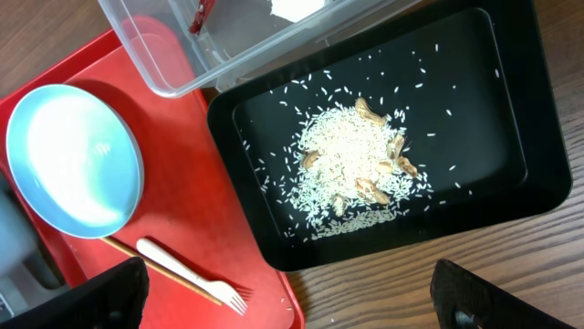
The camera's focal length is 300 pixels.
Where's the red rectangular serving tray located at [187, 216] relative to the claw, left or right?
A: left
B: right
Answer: A
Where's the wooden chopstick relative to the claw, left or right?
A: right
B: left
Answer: B
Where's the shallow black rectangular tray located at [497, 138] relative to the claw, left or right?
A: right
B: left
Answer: A
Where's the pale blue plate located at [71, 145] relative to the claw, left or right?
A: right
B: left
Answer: B
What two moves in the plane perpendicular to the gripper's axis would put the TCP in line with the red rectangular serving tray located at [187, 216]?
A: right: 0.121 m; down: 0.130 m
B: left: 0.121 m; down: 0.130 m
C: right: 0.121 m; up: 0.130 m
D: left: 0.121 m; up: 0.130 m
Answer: B
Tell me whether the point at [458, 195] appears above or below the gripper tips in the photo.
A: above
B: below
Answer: A
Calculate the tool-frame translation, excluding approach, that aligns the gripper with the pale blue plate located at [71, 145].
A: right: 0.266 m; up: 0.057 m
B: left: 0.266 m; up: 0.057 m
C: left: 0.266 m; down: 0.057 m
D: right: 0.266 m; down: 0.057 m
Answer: C
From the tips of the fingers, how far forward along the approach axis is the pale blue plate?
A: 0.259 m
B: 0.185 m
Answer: A
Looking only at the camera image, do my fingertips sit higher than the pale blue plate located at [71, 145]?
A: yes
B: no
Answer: B
